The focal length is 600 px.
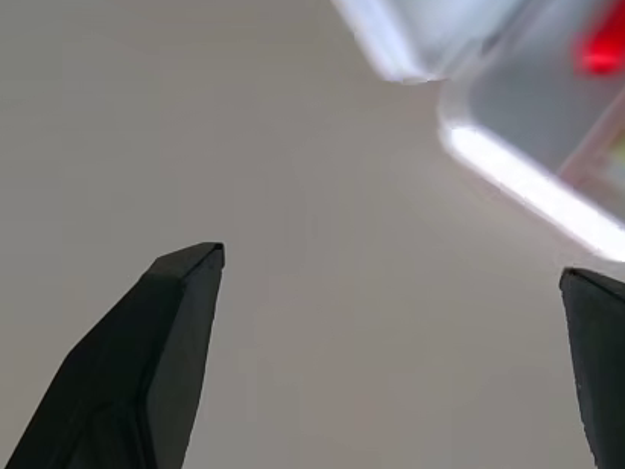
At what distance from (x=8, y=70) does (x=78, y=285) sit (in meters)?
0.108

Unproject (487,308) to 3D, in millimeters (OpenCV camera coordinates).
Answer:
(55, 23, 185)

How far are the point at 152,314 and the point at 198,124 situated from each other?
0.509 ft

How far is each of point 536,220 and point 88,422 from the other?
15.4 centimetres

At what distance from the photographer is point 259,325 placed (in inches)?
8.04

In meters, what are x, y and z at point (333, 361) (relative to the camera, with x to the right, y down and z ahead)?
(0.007, 0.041, 0.193)

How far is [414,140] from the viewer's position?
0.687ft

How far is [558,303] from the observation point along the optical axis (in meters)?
0.180

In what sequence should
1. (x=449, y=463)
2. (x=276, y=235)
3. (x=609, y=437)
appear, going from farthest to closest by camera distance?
1. (x=276, y=235)
2. (x=449, y=463)
3. (x=609, y=437)

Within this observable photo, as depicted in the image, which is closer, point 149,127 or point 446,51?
point 446,51

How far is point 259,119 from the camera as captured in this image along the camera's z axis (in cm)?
22.9

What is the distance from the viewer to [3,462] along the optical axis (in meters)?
0.213

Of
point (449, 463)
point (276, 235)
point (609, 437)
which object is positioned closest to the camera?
point (609, 437)

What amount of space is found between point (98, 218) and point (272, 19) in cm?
10.3

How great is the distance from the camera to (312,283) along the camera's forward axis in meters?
0.204

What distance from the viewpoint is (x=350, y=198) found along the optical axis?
0.687ft

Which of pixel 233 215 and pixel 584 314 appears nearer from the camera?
pixel 584 314

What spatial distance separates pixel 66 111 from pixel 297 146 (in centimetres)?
10.2

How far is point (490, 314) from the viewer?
185 mm

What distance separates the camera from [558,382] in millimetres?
173

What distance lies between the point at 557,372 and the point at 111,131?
0.187 meters

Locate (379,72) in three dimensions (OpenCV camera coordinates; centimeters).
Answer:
(2.5, -5.9, 22.1)

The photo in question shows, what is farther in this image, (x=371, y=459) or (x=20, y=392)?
(x=20, y=392)
